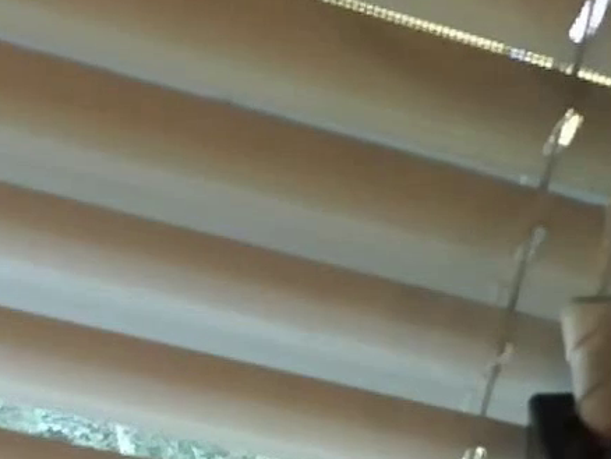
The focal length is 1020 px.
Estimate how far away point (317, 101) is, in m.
0.162
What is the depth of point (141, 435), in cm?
17.8
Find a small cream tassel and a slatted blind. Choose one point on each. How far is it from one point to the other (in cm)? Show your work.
Small cream tassel: at (600, 360), depth ~ 15.9 cm
Slatted blind: at (73, 304), depth ~ 17.4 cm
Difference in the image plane ~ 8.7 cm
Depth difference = 17.4 - 15.9 = 1.5 cm
Straight-line distance = sqrt(difference in the image plane**2 + depth difference**2) = sqrt(8.7**2 + 1.5**2) = 8.8 cm
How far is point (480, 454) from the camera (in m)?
0.180
